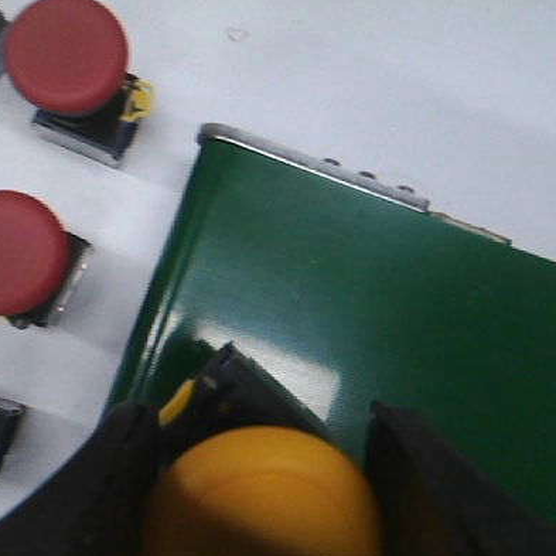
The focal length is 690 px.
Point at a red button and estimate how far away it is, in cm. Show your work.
Pixel: (67, 45)
Endpoints: (4, 54), (128, 54)
Apparent size = 128 - 4 = 124 px
Real size ~ 3.7 cm
Distance = focal length * real size / apparent size = 690 * 3.7 / 124 = 20.6 cm
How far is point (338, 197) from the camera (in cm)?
23.1
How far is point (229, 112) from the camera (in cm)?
30.0
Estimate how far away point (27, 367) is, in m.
0.280
